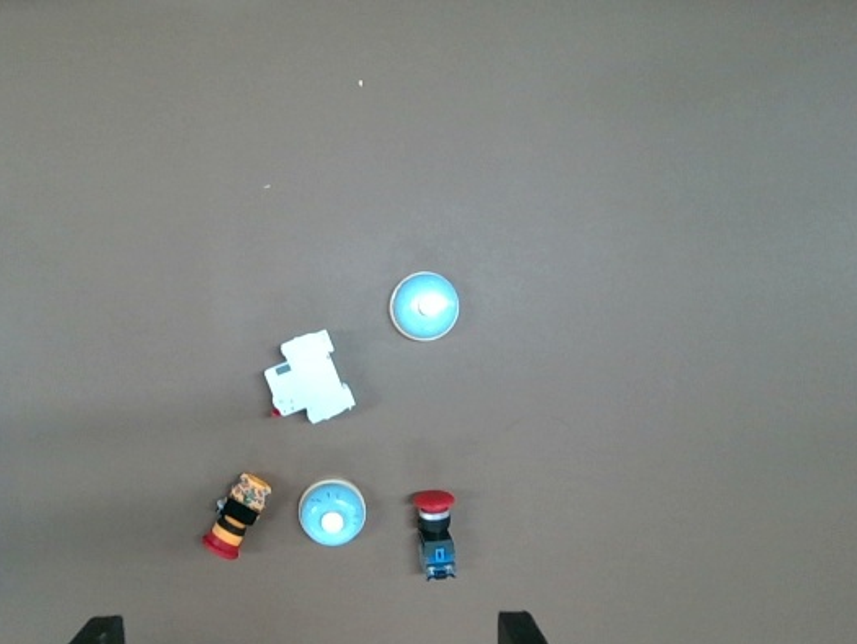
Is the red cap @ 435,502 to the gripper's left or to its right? Right.
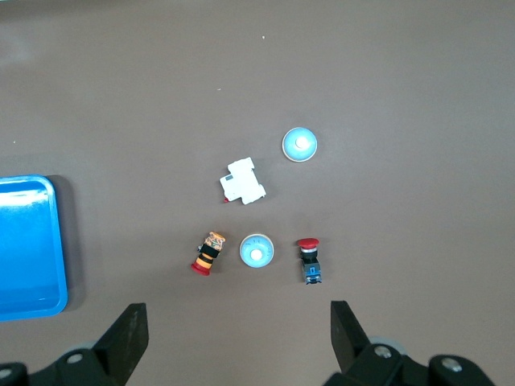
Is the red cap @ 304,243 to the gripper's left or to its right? Right.
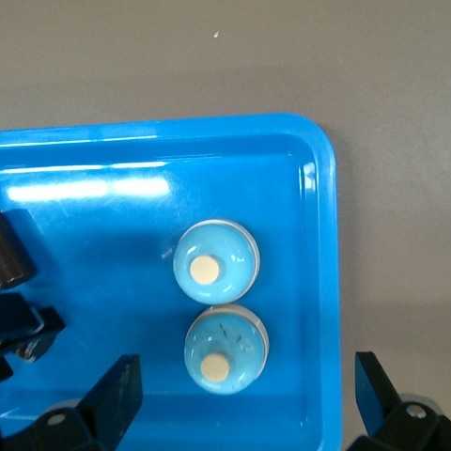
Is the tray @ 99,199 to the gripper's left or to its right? Left.
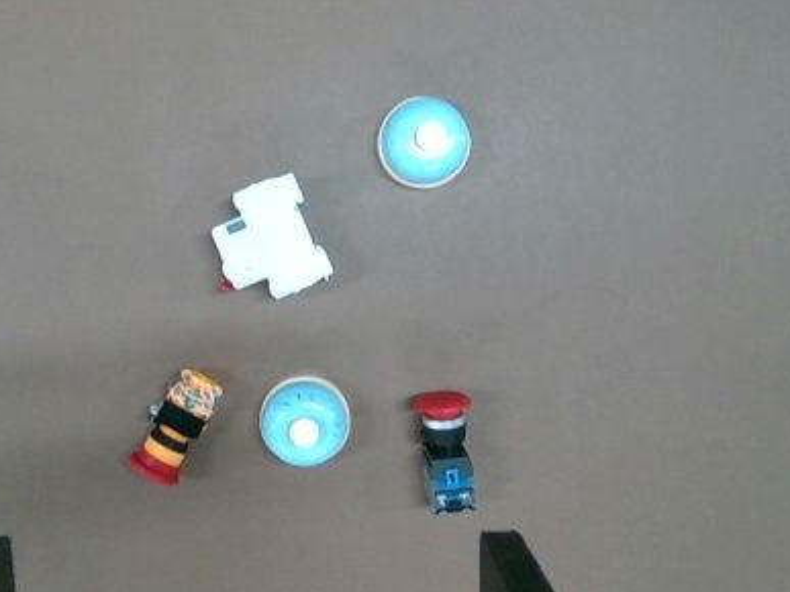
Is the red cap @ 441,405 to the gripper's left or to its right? Right.
